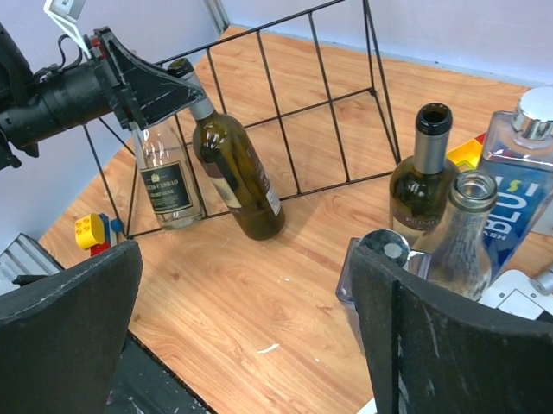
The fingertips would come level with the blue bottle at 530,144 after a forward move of 13.0 centimetres.
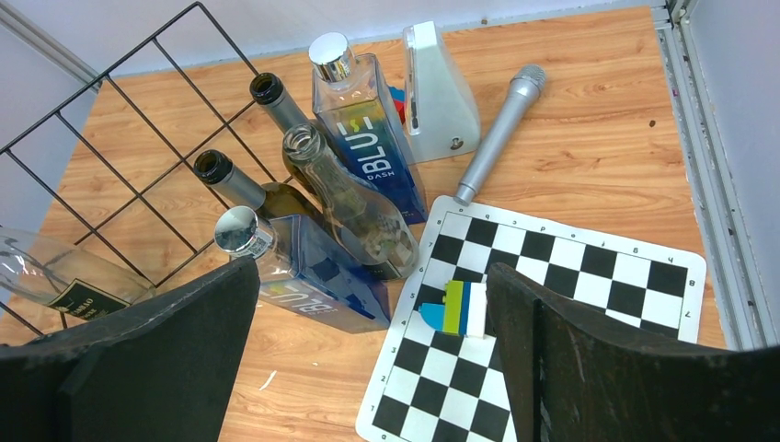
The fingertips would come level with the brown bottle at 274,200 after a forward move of 17.5 centimetres.
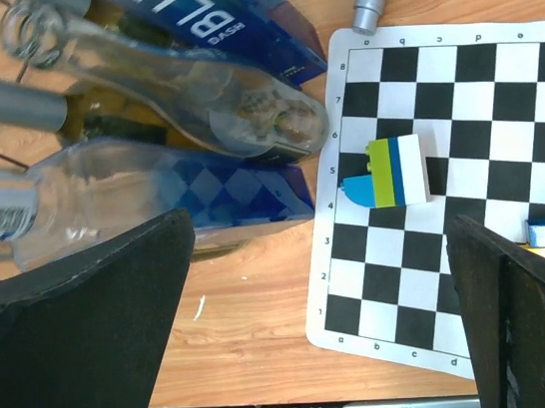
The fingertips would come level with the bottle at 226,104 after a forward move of 14.7 centimetres.
